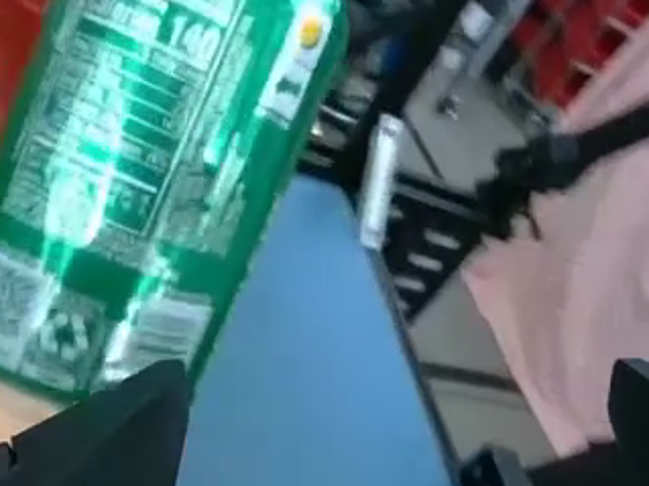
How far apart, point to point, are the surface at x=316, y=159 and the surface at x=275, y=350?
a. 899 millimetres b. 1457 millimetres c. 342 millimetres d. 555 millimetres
c.
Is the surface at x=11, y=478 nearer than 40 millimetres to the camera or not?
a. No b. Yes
a.
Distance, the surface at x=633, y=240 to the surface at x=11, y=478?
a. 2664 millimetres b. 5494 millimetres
a.
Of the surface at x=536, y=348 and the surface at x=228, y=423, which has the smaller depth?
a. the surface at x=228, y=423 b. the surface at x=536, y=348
a.
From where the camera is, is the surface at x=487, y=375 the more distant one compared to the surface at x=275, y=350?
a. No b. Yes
b.
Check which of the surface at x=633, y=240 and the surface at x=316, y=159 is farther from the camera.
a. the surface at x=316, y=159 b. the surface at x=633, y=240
b.
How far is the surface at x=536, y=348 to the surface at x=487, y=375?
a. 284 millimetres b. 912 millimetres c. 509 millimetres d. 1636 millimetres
a.
